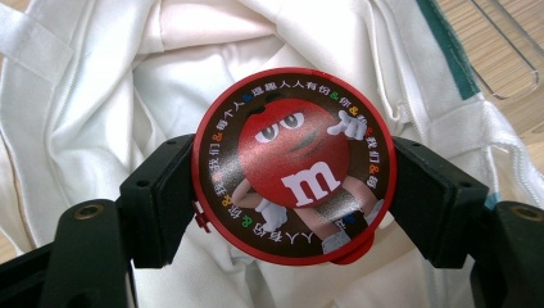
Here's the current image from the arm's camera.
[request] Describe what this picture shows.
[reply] A black gripper holds a round red tin decorated with a red M&M's character and a ring of Chinese text, above a white fabric bag or cloth on a wood-grain surface.
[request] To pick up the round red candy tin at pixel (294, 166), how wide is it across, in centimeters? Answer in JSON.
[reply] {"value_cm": 6.6}
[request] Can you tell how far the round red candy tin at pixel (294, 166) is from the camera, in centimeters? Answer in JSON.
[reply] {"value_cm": 8.9}
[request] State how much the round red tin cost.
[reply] Can't tell the price from the photo.
